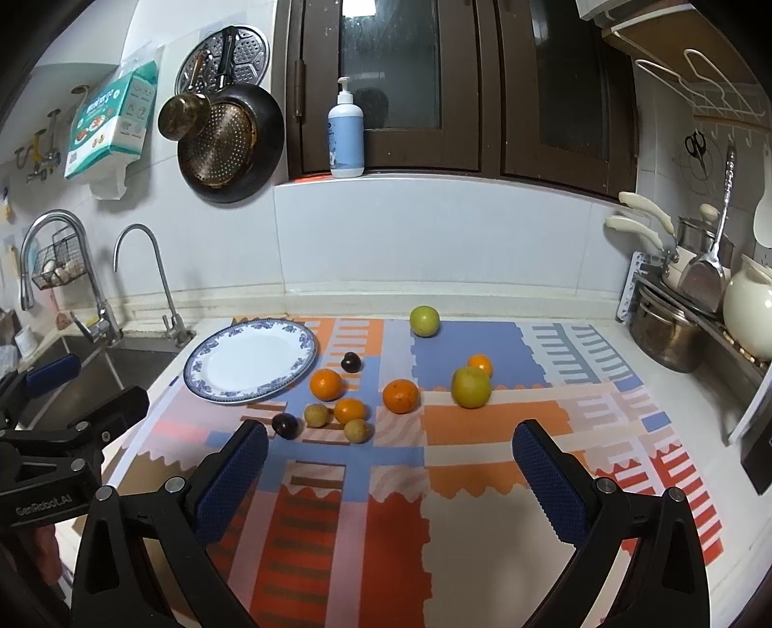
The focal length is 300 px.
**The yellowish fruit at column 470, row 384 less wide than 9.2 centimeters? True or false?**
True

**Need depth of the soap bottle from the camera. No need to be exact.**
39 centimeters

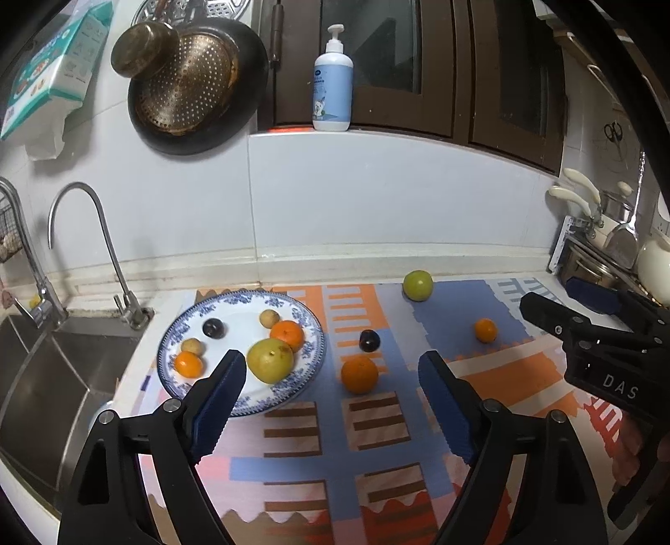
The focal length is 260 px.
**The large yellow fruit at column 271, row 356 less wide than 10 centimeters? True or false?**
True

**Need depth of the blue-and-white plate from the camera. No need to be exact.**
36 centimeters

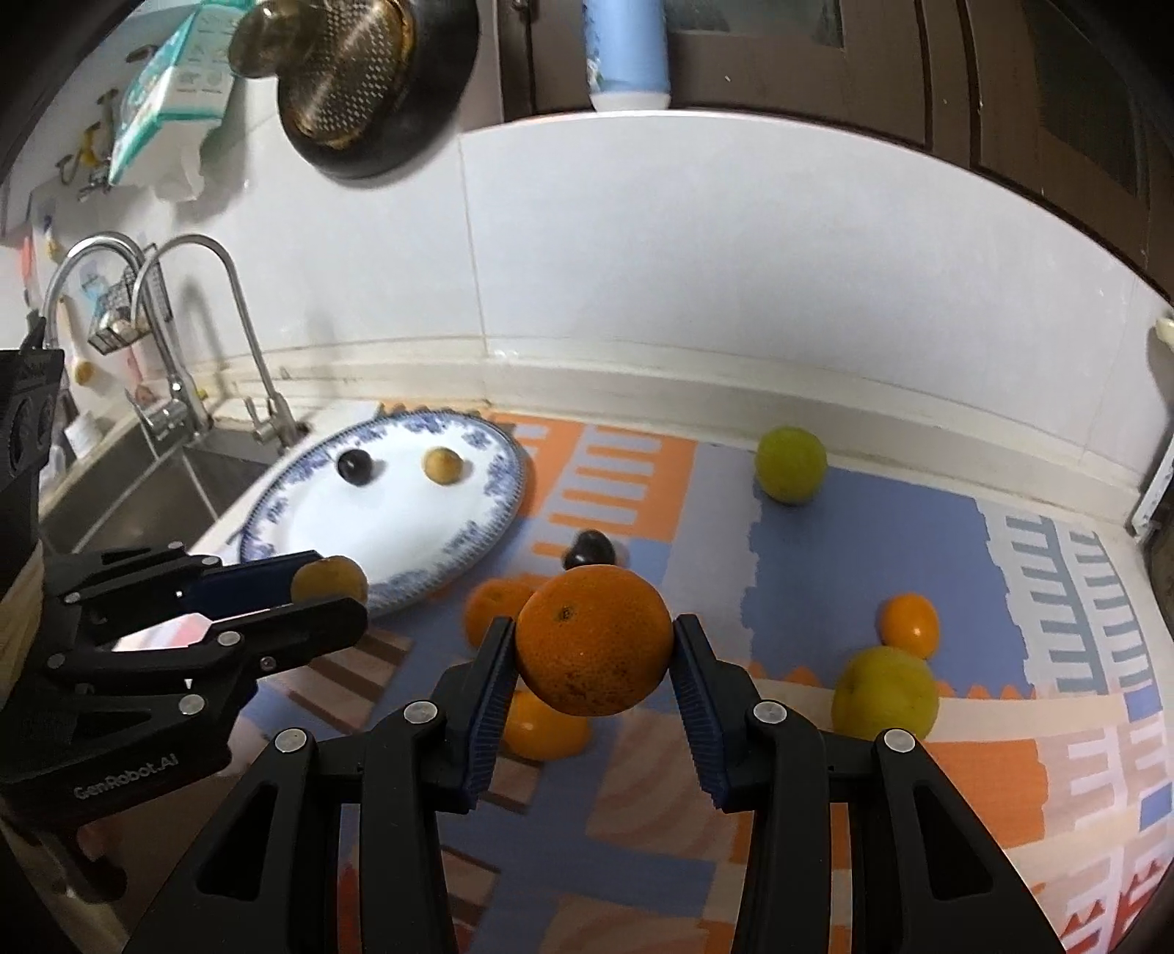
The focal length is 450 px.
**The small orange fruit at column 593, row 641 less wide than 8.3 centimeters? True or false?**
True

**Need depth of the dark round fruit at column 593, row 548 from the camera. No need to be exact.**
23 centimeters

